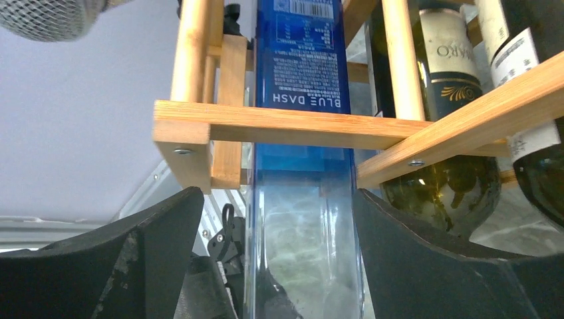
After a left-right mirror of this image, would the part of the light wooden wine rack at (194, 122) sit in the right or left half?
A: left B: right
B
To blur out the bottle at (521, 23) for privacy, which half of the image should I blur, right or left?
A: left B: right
B
